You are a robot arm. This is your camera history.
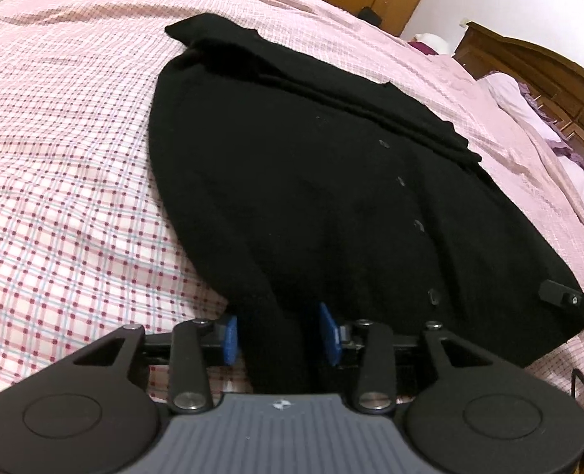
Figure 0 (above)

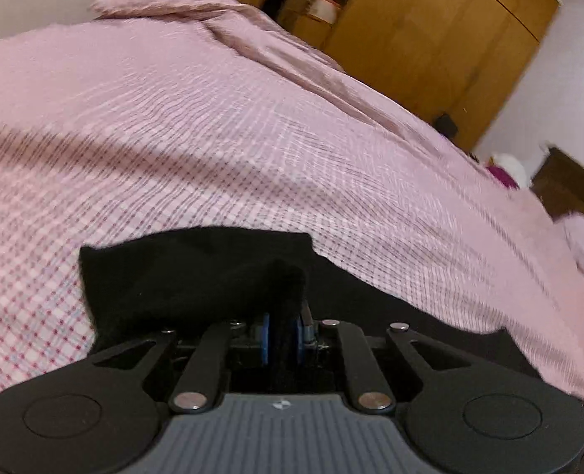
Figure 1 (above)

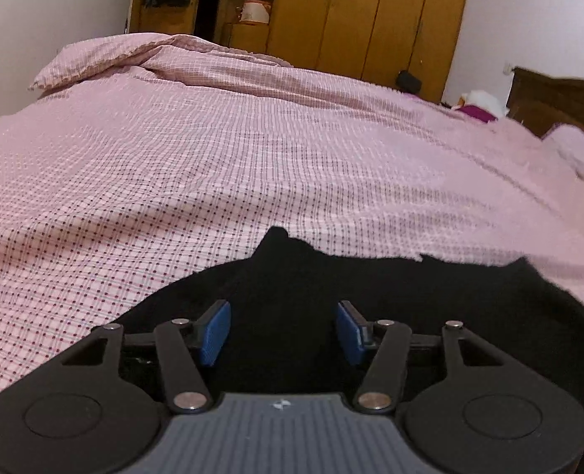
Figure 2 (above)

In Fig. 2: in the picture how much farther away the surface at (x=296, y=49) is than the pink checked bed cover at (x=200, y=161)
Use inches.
75 in more distance.
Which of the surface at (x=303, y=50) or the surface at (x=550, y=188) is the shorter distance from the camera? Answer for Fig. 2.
The surface at (x=550, y=188) is in front.
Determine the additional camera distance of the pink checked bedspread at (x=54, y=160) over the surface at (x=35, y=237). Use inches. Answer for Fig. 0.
Close to 1 in.
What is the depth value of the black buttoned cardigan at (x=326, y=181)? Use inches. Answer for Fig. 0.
That's 9 in.
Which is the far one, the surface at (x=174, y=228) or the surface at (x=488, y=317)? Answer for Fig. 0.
the surface at (x=488, y=317)
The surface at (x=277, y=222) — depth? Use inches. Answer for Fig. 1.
The surface at (x=277, y=222) sits about 9 in away.
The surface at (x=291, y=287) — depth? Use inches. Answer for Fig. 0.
6 in, roughly.
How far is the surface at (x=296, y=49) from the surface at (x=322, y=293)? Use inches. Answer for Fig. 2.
About 101 in, straight-line.
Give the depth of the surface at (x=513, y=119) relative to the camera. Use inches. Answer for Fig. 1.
Around 82 in.
